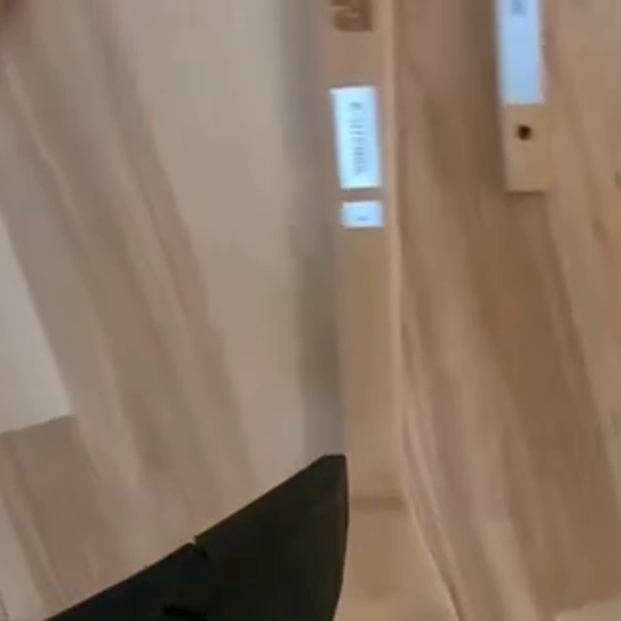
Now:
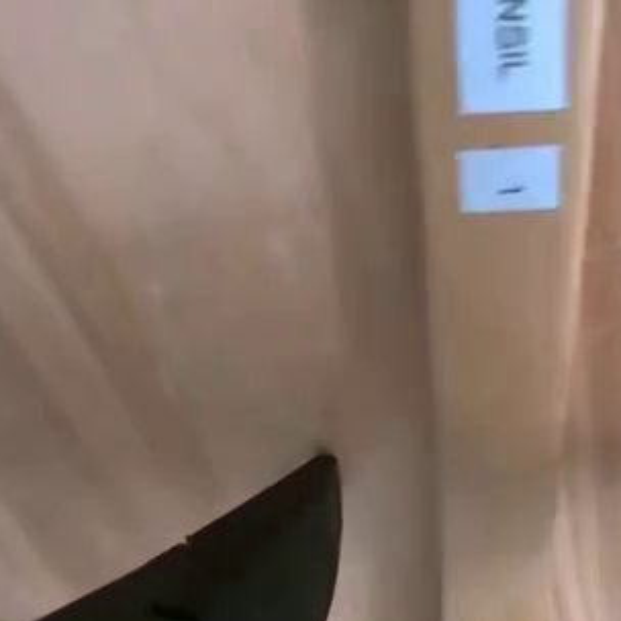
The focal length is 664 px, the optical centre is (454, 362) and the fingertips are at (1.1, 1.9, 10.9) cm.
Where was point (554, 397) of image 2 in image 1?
[393, 336]
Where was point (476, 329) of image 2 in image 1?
[357, 289]
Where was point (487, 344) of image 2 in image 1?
[362, 297]
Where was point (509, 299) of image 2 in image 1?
[369, 273]
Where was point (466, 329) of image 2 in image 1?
[353, 290]
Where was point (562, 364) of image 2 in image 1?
[395, 307]
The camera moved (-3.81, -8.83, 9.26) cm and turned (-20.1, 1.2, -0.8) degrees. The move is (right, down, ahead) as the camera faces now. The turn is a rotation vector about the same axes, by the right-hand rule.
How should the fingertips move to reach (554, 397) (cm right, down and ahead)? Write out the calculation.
In image 1: (393, 336)
Lens distortion: small
With the camera's turn undone = (393, 336) rotated by (20.1, -1.2, 0.8) degrees = (375, 88)
Disparity in y = 88 − 397 = -309 px
Pixels from centre = 88 − 362 = -274 px
Depth = (focal length × move down − pixels from centre × move ahead) / disparity = (664 × (-8.83) − (-274) × 9.26) / (-309) = (-5863.12 − (-2537.24)) / (-309) = -3325.88 / (-309) = 10.8 cm
Right of the camera = (x − centre x) × depth / focal length = (554 − 454) × 10.8 / 664 = 1.6 cm
Down from the camera = (y − centre y) × depth / focal length = (397 − 362) × 10.8 / 664 = 0.6 cm
Offset = (right, down, depth) − fingertips = (1.6, 0.6, 10.8) − (1.1, 1.9, 10.9) = (0.5, -1.3, -0.1) cm
Between the fingers? maybe
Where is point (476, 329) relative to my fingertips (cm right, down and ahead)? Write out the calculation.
In image 1: (357, 289)
Lens distortion: small
With the camera's turn undone = (357, 289) rotated by (20.1, -1.2, 0.8) degrees = (334, 30)
Disparity in y = 30 − 329 = -299 px
Pixels from centre = 30 − 362 = -332 px
Depth = (focal length × move down − pixels from centre × move ahead) / disparity = (664 × (-8.83) − (-332) × 9.26) / (-299) = (-5863.12 − (-3074.32)) / (-299) = -2788.8 / (-299) = 9.3 cm
Right of the camera = (x − centre x) × depth / focal length = (476 − 454) × 9.3 / 664 = 0.3 cm
Down from the camera = (y − centre y) × depth / focal length = (329 − 362) × 9.3 / 664 = -0.5 cm
Offset = (right, down, depth) − fingertips = (0.3, -0.5, 9.3) − (1.1, 1.9, 10.9) = (-0.8, -2.4, -1.6) cm
Between the fingers? no
